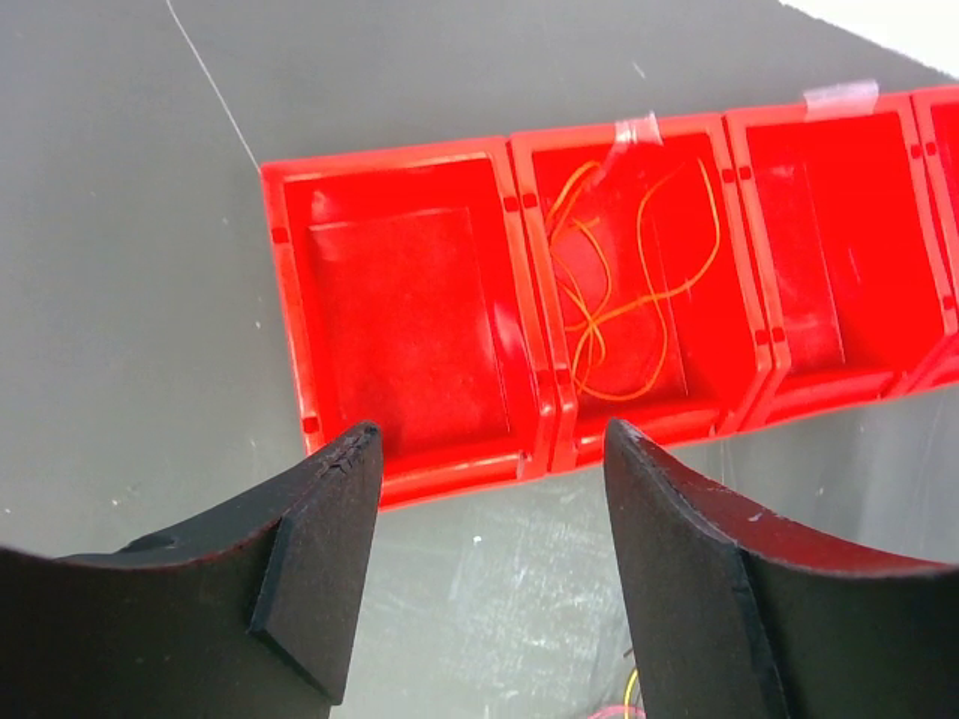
[request] How long do you think the red tray @ (x=408, y=300) is?
Options: 0.11 meters | 0.29 meters | 0.18 meters
[reply] 0.18 meters
[request] What does the red tray @ (x=408, y=300) measure across?
Options: 0.03 meters | 0.24 meters | 0.12 meters | 0.06 meters
[reply] 0.12 meters
[request] The red tray @ (x=408, y=300) — depth?
Options: 0.94 meters | 0.22 meters | 0.58 meters | 0.36 meters
[reply] 0.36 meters
